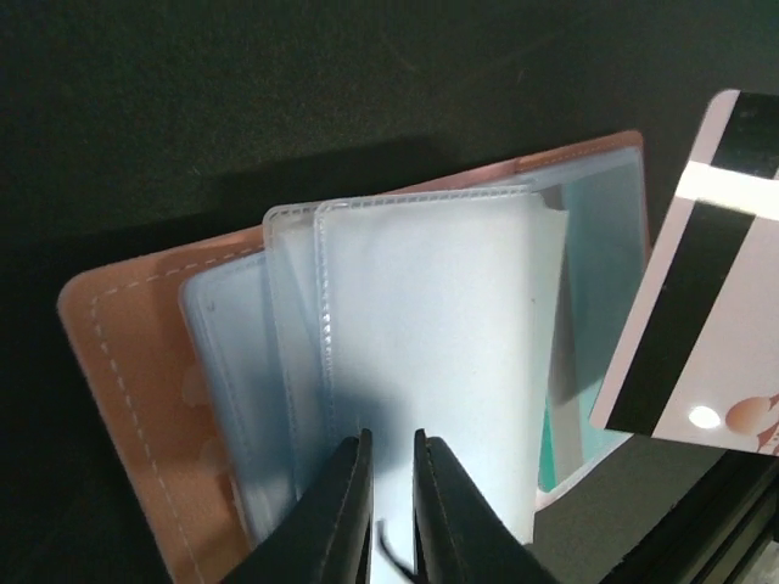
How far across, left or right, is the dark-striped card @ x=700, y=329 from the jaws? (Unit: inches) Use signs: + is right.
2.6

Check the wrist cam and decide if the hand goes up or down to aim at the dark-striped card @ x=700, y=329.
up

From the fingertips, how far forward (along the gripper axis) is the dark-striped card @ x=700, y=329? (Unit: inches)
0.8

